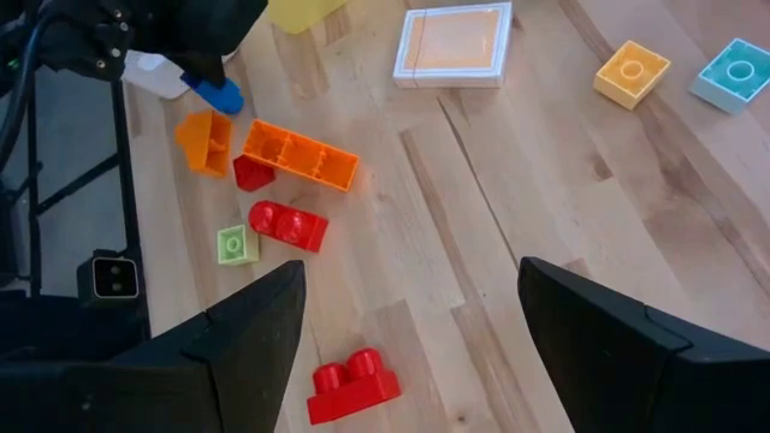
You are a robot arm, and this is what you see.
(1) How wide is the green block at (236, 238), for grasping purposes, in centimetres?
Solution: 3.9 centimetres
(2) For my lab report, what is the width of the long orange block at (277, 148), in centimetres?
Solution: 3.2 centimetres
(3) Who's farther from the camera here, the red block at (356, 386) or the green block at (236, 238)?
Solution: the green block
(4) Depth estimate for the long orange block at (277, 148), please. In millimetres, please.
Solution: 345 millimetres
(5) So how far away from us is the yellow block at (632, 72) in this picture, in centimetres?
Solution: 26.4 centimetres
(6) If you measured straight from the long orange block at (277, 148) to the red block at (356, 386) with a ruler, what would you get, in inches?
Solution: 8.1 inches
